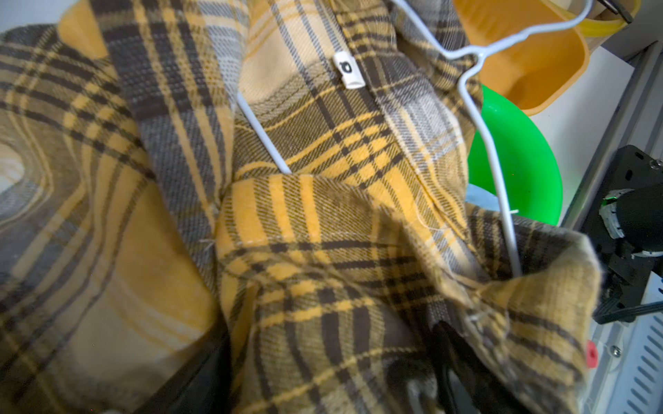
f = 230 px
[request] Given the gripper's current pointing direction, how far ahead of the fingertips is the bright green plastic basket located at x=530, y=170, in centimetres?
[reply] around 12.2 centimetres
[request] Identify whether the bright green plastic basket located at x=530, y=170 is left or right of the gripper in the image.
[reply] right
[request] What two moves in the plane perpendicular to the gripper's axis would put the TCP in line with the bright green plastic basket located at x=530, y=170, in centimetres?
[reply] right by 16.8 centimetres and up by 2.3 centimetres
